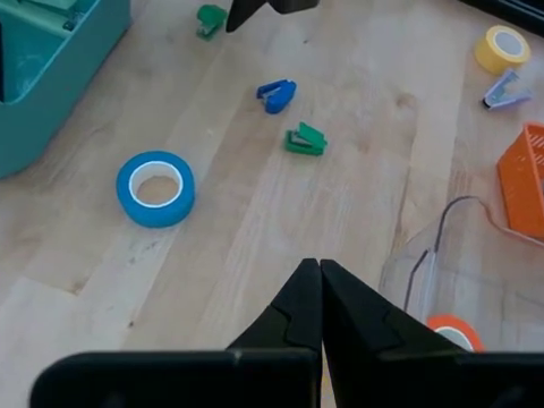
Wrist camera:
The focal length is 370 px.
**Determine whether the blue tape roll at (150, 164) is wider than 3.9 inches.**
no

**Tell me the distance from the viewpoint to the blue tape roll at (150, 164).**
30.7 centimeters

